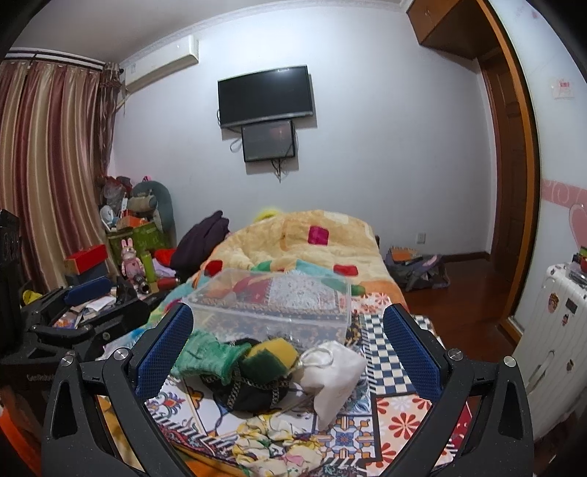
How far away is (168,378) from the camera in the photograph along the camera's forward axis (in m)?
0.244

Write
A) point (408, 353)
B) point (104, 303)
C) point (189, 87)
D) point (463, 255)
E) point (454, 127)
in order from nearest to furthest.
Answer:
point (408, 353) < point (104, 303) < point (454, 127) < point (189, 87) < point (463, 255)

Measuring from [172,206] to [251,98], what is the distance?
1.161 m

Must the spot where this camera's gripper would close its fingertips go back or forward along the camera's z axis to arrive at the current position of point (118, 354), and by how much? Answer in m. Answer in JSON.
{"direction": "back", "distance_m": 0.070}

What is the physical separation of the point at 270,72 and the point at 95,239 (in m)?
1.958

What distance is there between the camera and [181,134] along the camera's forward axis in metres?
1.657

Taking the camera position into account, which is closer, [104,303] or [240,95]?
[104,303]

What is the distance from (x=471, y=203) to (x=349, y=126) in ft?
4.258

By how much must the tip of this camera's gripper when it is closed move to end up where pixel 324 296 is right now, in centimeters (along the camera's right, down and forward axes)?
(8.1, 7.8, 35.1)

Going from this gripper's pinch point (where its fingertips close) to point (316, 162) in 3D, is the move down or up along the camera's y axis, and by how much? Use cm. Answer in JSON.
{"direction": "up", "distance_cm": 64.7}

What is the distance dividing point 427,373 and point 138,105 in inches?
102.03

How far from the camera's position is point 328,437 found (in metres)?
0.168

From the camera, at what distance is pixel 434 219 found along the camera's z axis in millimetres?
1635

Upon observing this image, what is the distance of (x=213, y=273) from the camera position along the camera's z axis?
87.2 centimetres

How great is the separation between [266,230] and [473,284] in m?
1.641

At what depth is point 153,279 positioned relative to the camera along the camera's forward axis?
43.79 inches

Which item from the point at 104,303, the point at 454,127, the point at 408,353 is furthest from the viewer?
the point at 454,127

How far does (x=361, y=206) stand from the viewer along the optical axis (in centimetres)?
169.0

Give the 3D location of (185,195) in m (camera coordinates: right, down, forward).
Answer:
(-0.887, -0.426, 1.821)

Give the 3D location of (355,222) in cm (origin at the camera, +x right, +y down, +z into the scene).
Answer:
(31.2, -9.5, 100.7)

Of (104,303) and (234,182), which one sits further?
(234,182)

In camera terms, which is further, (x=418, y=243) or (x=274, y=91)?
(x=418, y=243)

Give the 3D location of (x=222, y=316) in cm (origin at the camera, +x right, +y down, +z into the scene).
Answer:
(-9.4, 10.4, 30.7)

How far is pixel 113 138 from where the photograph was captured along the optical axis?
1703 mm

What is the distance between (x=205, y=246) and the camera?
1022 mm

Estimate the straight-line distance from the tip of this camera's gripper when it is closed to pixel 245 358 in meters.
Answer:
0.135

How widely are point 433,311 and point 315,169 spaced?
4.273 ft
